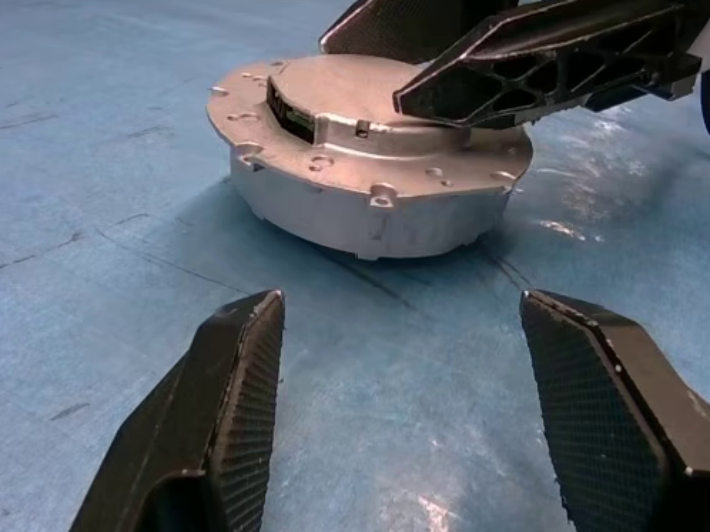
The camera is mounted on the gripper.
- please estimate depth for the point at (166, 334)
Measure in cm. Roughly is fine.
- Approximately 13 centimetres.
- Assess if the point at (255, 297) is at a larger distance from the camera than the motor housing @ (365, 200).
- No
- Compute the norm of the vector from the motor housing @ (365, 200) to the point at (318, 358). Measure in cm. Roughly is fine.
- That's roughly 4 centimetres.
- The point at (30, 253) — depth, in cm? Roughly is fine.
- Depth: 15 centimetres.
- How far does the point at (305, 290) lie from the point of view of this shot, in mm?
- Somewhere near 152 millimetres.
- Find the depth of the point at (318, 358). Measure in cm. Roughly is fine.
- 13 centimetres, roughly.
